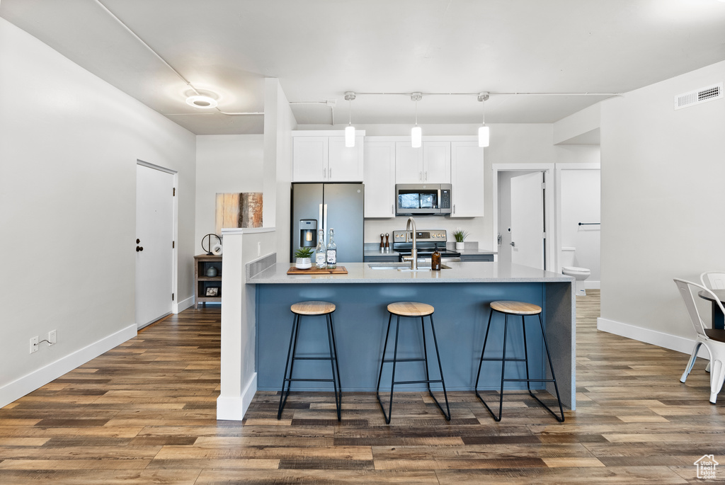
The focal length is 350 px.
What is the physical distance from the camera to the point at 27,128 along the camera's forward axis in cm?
259

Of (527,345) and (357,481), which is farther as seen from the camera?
(527,345)

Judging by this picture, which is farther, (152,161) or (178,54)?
(152,161)

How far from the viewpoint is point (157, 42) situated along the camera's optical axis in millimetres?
2768

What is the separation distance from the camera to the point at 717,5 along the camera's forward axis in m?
2.32

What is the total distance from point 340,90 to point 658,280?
3.82 meters

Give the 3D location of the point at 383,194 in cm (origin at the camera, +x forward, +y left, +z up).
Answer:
(465, -28, 64)

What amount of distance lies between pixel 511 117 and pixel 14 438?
5539 millimetres

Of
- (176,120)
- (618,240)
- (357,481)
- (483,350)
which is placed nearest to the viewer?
(357,481)

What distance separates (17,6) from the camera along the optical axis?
2279mm

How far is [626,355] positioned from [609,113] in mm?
2696

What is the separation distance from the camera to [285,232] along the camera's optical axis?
12.8 ft

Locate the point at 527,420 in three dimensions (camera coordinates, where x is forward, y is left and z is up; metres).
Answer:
(2.18, -1.03, -1.11)

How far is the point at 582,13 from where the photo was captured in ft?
7.84

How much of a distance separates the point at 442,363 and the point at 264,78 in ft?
10.1

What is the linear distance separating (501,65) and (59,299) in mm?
4304

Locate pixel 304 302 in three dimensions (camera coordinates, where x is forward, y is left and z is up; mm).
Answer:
(2473, 413, -425)

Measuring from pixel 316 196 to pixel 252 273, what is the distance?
78.7 inches

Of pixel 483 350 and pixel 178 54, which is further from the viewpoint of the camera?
pixel 178 54

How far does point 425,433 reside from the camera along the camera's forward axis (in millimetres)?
2039

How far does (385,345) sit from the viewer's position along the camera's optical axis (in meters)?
2.31

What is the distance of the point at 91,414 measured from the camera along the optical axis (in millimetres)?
2260

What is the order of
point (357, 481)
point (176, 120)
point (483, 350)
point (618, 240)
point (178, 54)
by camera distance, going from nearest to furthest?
point (357, 481), point (483, 350), point (178, 54), point (618, 240), point (176, 120)
